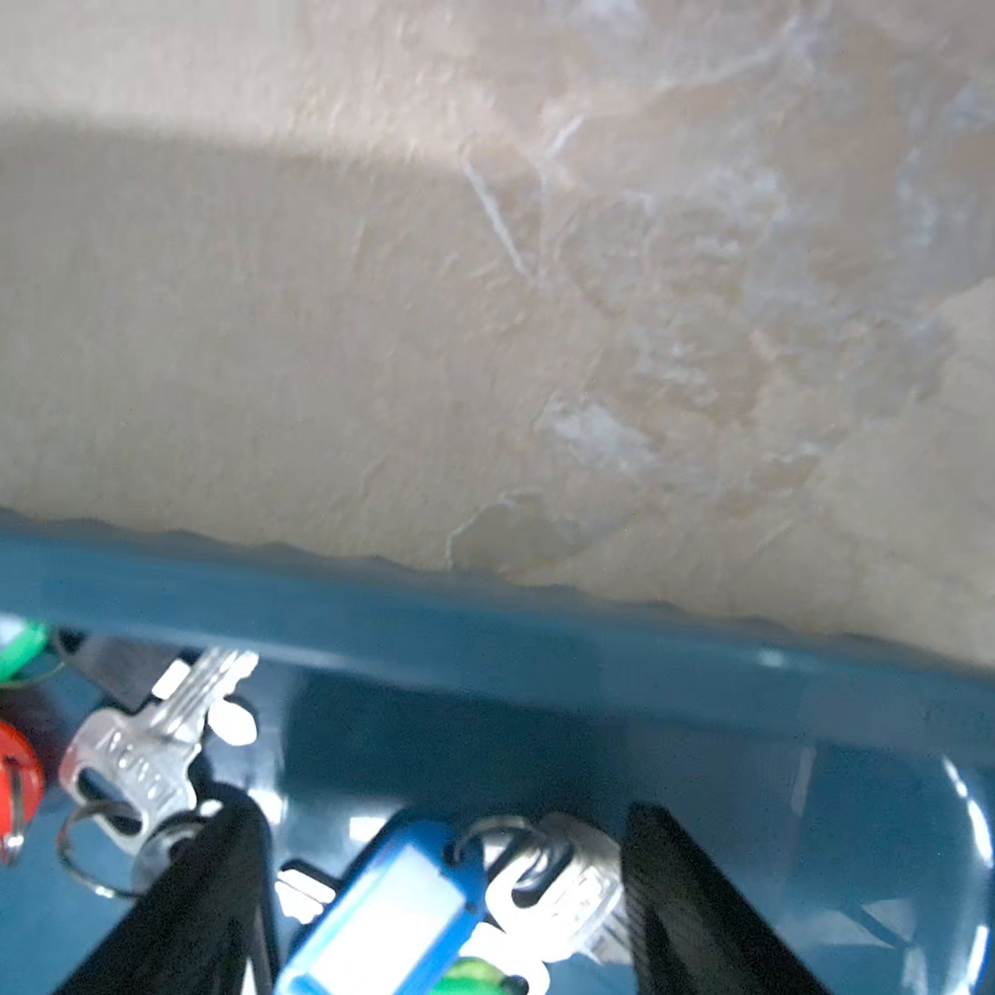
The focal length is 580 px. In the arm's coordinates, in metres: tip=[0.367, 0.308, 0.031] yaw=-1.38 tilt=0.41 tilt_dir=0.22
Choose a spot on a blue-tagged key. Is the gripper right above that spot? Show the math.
Blue-tagged key: pixel (385, 926)
Where the gripper would land: (447, 802)
Gap right in the image ≈ -0.010 m
Gap up in the image ≈ -0.016 m
Image right, in the arm's axes = (cos(yaw), sin(yaw)) = (cos(-1.38), sin(-1.38)) = (0.190, -0.982)
Image up, in the arm's axes = (-sin(yaw), cos(yaw)) = (0.982, 0.190)
Move = gap right · image right + gap up · image up = -0.010 · (0.190, -0.982) + (-0.016) · (0.982, 0.190) = (-0.018, 0.007) m
Goal = tip + move = (0.367, 0.308) + (-0.018, 0.007) = (0.349, 0.315) m
Distance to move = √((-0.018)² + 0.007²) = 0.019 m
Lined up (within 0.02 m)? 0.019 < 0.02, so yes
